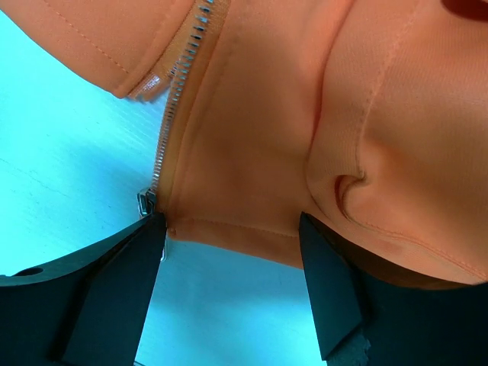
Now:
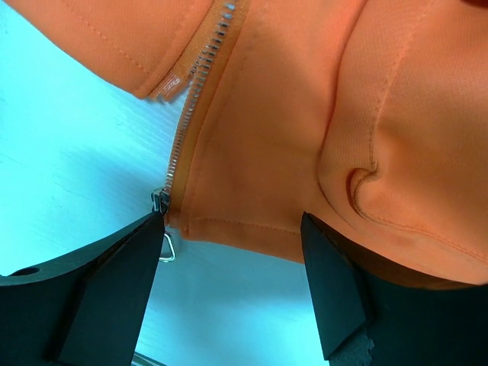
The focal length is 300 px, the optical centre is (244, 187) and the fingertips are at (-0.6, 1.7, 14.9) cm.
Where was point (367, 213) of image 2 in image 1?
[355, 218]
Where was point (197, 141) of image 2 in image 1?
[181, 142]
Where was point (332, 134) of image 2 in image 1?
[318, 141]
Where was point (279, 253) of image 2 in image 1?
[269, 255]
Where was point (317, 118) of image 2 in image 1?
[304, 124]
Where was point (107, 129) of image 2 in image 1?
[86, 127]
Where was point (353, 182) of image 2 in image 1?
[341, 187]
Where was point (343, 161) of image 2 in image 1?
[330, 168]
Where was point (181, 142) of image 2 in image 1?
[165, 142]
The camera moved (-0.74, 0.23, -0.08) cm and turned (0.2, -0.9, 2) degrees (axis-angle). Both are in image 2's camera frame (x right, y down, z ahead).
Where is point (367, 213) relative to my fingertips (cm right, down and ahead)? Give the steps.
Match in image 1: (355, 218)
Lens distortion: small
With the camera's turn undone = (355, 218) rotated by (-0.2, 0.9, -2) degrees = (361, 215)
Shift in x = 361 − 367 = -6 px, too small to triangulate
Depth by eye ≈ 13.5 cm
Right of the camera = (x − centre x) × depth / focal length = (367 − 244) × 13.5 / 300 = 5.5 cm
Down from the camera = (y − centre y) × depth / focal length = (213 − 187) × 13.5 / 300 = 1.2 cm
Offset = (right, down, depth) − fingertips = (5.5, 1.2, 13.5) − (-0.6, 1.7, 14.9) = (6.1, -0.5, -1.4) cm
Between the fingers? no
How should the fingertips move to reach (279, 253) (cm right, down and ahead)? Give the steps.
Match in image 1: (269, 255)
Lens distortion: small
With the camera's turn undone = (269, 255) rotated by (-0.2, 0.9, -2) degrees = (276, 255)
Shift in x = 276 − 279 = -3 px, too small to triangulate
Depth by eye ≈ 15.7 cm
Right of the camera = (x − centre x) × depth / focal length = (279 − 244) × 15.7 / 300 = 1.8 cm
Down from the camera = (y − centre y) × depth / focal length = (253 − 187) × 15.7 / 300 = 3.5 cm
Offset = (right, down, depth) − fingertips = (1.8, 3.5, 15.7) − (-0.6, 1.7, 14.9) = (2.4, 1.8, 0.8) cm
Between the fingers? maybe
